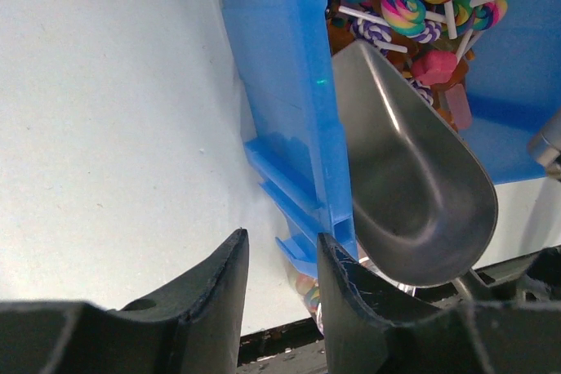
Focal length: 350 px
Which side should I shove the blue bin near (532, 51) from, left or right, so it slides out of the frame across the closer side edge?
left
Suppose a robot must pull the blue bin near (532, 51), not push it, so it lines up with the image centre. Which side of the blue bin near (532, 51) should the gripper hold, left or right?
left
